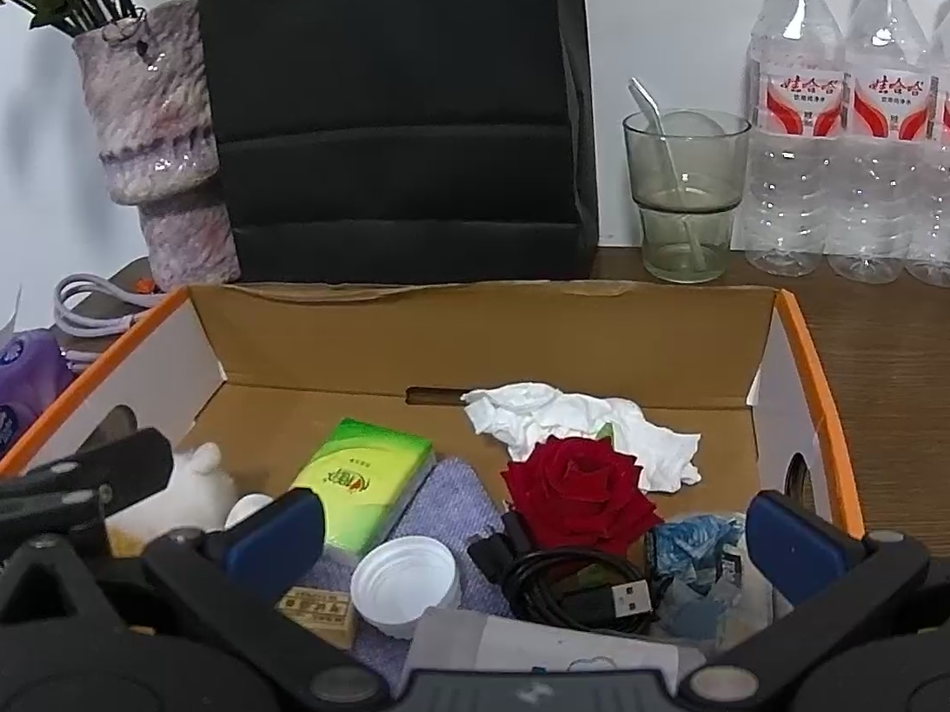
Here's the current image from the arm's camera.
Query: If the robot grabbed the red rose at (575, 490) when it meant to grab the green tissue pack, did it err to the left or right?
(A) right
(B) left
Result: (A) right
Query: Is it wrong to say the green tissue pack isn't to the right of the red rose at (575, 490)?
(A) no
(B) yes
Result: (A) no
